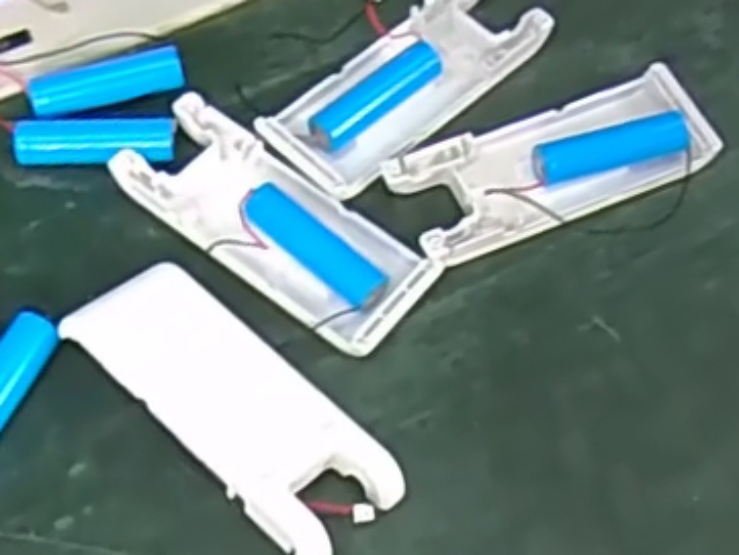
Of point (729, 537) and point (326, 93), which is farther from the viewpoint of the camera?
point (326, 93)

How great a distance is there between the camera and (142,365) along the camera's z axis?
32.5 cm

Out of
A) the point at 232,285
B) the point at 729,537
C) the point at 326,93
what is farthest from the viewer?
the point at 326,93

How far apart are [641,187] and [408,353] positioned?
97 mm

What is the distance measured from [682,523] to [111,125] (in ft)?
0.701

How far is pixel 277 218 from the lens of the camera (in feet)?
1.163

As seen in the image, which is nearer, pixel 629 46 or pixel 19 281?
pixel 19 281

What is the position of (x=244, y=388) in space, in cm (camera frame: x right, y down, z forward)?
(-3.6, 3.2, 32.5)

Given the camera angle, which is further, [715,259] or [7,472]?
[715,259]

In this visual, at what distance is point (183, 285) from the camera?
13.55 inches

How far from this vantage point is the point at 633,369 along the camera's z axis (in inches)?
13.50

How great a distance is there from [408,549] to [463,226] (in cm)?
10.3

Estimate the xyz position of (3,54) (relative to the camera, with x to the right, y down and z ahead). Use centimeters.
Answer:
(-12.6, -7.7, 39.3)

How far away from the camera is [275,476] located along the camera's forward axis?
309mm

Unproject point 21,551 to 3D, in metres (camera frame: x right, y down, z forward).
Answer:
(-0.095, 0.075, 0.311)

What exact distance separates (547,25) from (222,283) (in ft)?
0.481

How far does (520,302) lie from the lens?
0.355m

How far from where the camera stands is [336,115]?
0.378 meters

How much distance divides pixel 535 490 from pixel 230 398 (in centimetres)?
9.0

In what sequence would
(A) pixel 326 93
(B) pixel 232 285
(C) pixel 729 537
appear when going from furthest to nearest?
1. (A) pixel 326 93
2. (B) pixel 232 285
3. (C) pixel 729 537

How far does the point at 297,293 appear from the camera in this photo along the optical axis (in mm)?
350

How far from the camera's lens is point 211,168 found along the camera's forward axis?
369mm

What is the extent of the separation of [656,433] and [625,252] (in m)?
0.061
